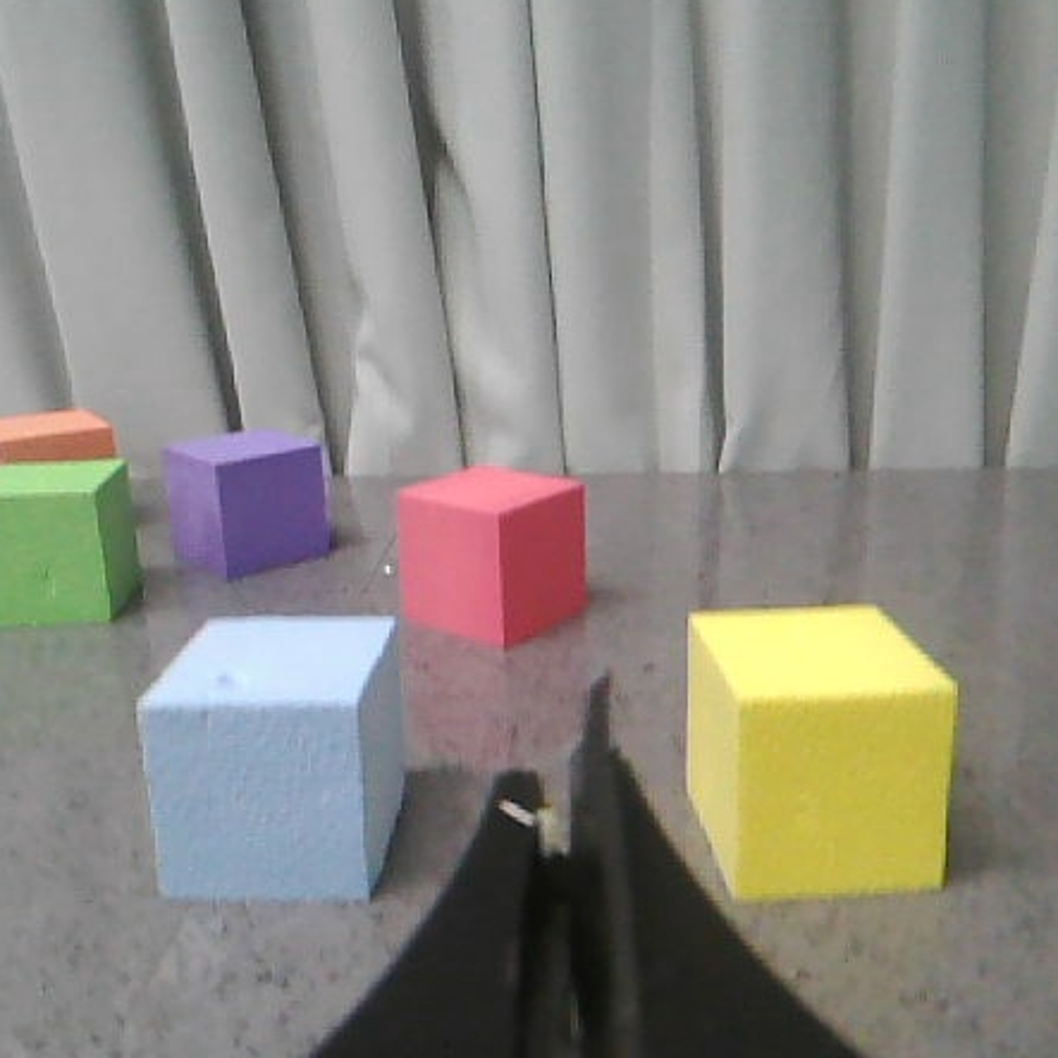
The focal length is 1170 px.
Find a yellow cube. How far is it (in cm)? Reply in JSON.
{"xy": [820, 765], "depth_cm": 31.5}
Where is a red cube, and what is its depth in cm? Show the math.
Pixel: (490, 538)
Edge pixels: (401, 558), (585, 554)
Size in the image = sqrt((585 - 401)**2 + (558 - 554)**2) = 184 px
True size ~ 8.2 cm
Distance = focal length * true size / size in the image = 1170 * 8.2 / 184 = 52.1 cm
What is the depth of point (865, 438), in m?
0.788
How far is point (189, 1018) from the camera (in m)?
0.286
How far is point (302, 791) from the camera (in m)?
0.320
